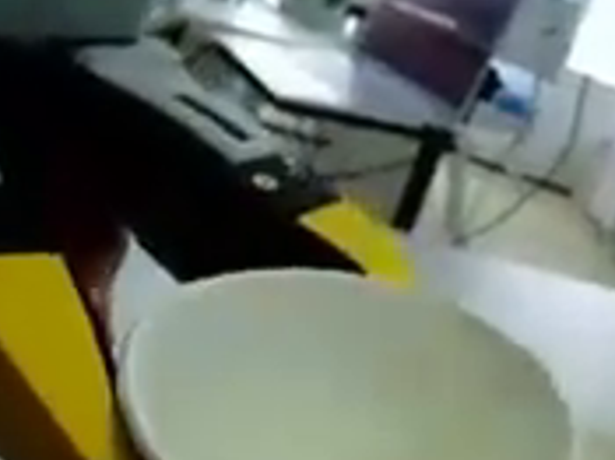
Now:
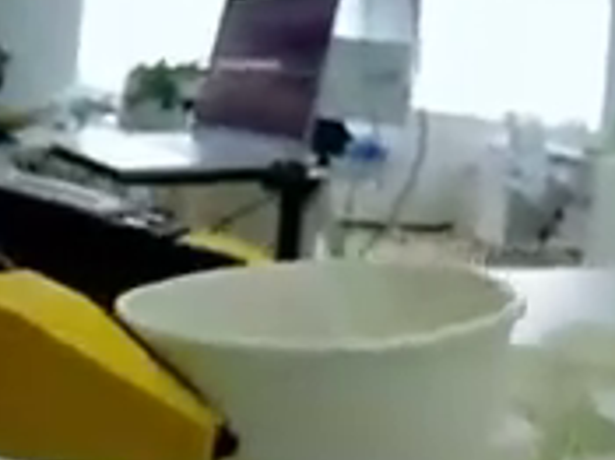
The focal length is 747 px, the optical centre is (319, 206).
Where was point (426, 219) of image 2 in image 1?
[549, 177]
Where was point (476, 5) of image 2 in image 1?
out of view
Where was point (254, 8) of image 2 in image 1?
out of view
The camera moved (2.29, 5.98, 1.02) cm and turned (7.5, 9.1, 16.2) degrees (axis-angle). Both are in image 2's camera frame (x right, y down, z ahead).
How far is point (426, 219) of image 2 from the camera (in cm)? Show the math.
In image 1: (549, 177)
Lens distortion: too large to triangulate
Depth by eye ~ 527.3 cm
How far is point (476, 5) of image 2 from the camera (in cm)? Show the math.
In image 1: out of view, so can't triangulate
Depth by eye ~ 527.9 cm
